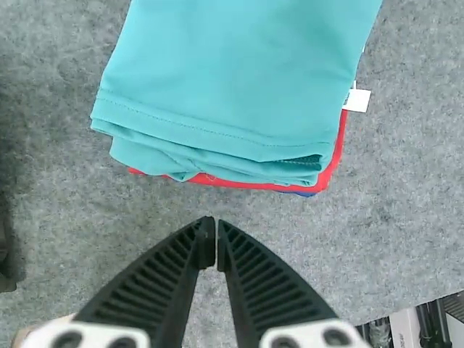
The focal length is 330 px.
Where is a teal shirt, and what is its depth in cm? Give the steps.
Position in the image: (232, 94)
Endpoints: (105, 70), (367, 101)
Span in the image = √((367 - 105)² + (101 - 70)²) = 264 px
Real span ≈ 15.5 cm
Distance = focal length · real span / span in the image = 330 · 15.5 / 264 = 19.4 cm
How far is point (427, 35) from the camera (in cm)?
28.6
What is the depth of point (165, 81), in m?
0.192
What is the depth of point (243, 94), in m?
0.193
